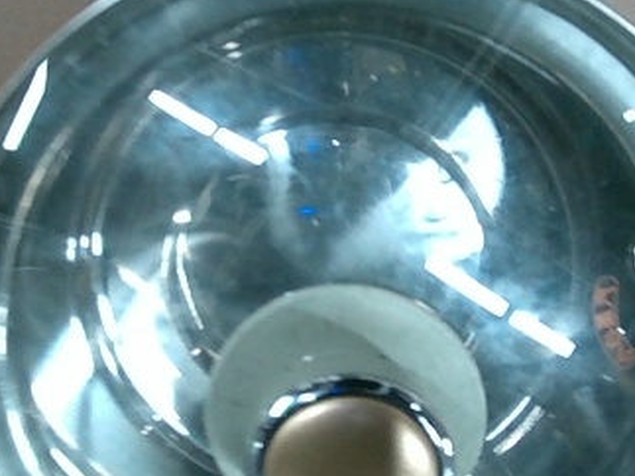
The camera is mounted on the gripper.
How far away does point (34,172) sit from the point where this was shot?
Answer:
Approx. 21 centimeters
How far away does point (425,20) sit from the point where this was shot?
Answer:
Approx. 21 centimeters
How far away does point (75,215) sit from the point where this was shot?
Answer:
Approx. 24 centimeters
